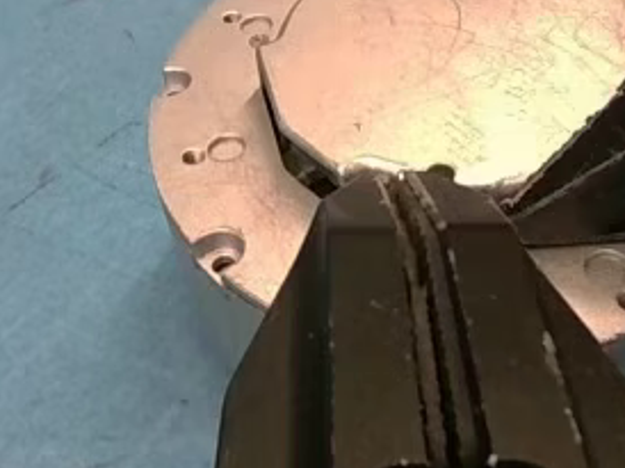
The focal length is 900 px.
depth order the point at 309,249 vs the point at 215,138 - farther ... the point at 215,138
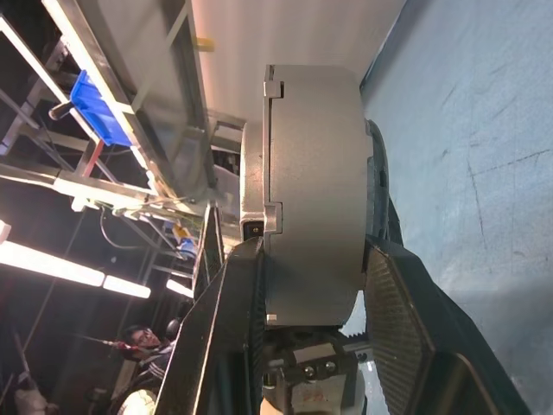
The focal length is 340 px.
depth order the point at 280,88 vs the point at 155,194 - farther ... the point at 155,194
